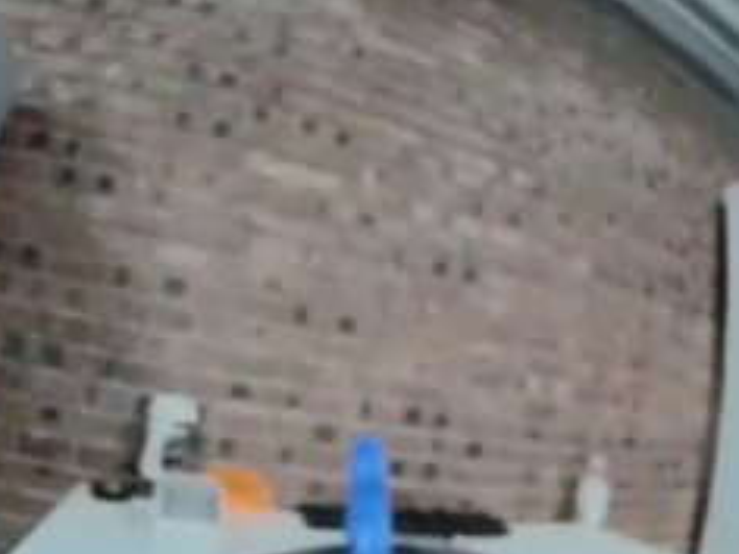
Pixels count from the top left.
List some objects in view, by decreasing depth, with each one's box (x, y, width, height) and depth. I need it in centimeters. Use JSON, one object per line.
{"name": "white bottle", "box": [576, 454, 35, 75], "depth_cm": 105.5}
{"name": "orange object", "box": [207, 466, 69, 54], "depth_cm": 79.4}

